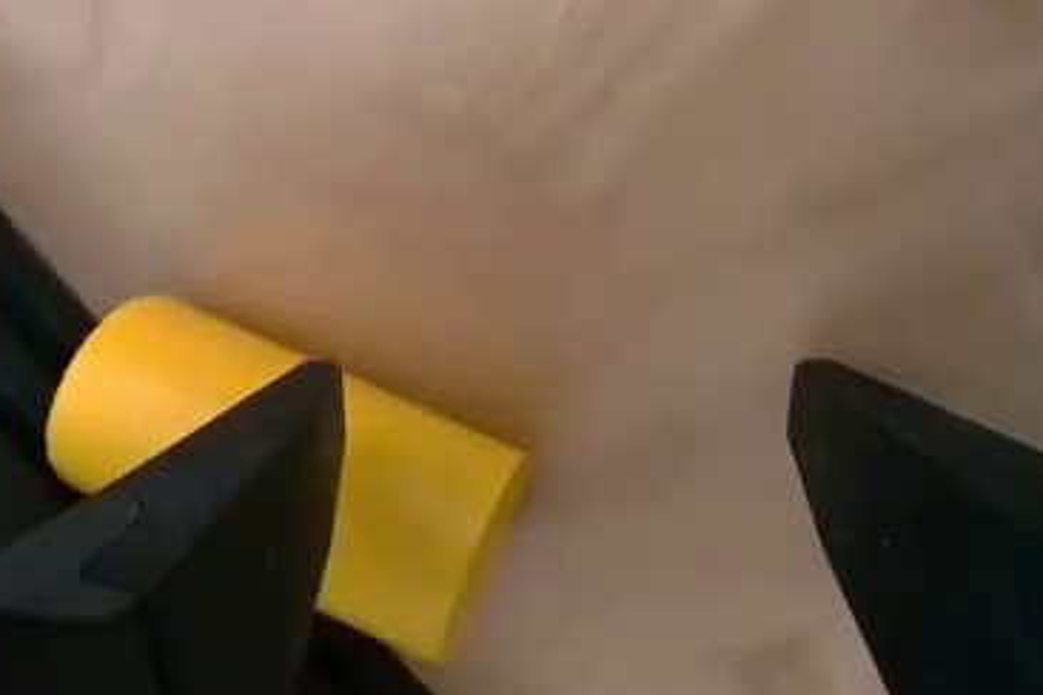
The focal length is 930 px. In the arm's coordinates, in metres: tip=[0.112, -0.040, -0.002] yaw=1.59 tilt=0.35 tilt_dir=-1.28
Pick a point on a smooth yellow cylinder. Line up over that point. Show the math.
Smooth yellow cylinder: at (414, 505)
Where the gripper would land: (594, 339)
Error right in the image ≈ -0.017 m
Error up in the image ≈ -0.015 m
Image right, in the arm's axes = (cos(yaw), sin(yaw)) = (cos(1.59), sin(1.59)) = (-0.019, 1.000)
Image up, in the arm's axes = (-sin(yaw), cos(yaw)) = (-1.000, -0.019)
Move = error right × image right + error up × image up = -0.017 × (-0.019, 1.000) + (-0.015) × (-1.000, -0.019) = (0.015, -0.017) m
Goal = tip + move = (0.112, -0.040) + (0.015, -0.017) = (0.127, -0.057) m
Distance to move = √(0.015² + (-0.017)²) = 0.023 m
Already lined up (within 0.02 m)? 0.023 ≥ 0.02, so no
